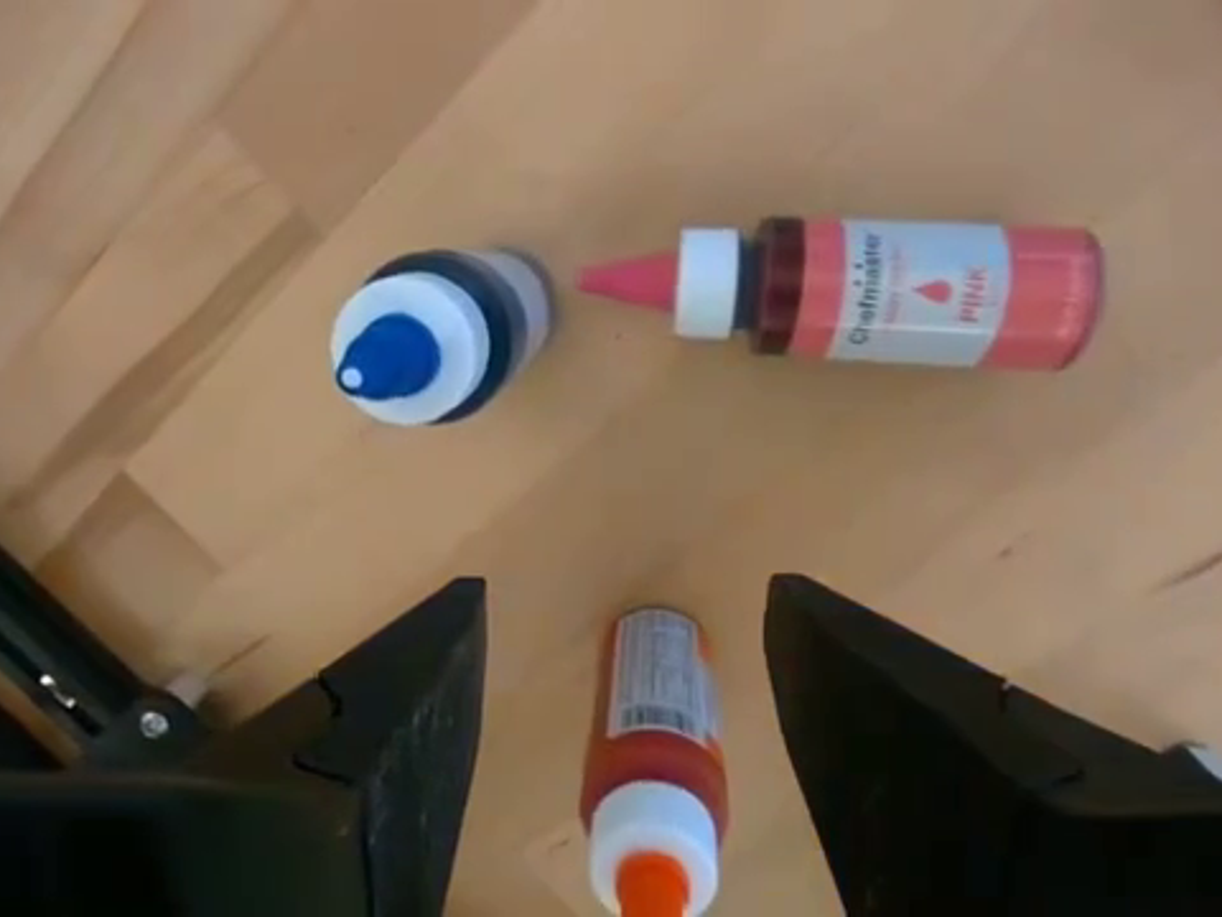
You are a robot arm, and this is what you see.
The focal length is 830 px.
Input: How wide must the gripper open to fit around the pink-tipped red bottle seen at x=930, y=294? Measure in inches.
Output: 1.3in.
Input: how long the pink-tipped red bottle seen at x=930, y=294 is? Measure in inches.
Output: 4.8in.
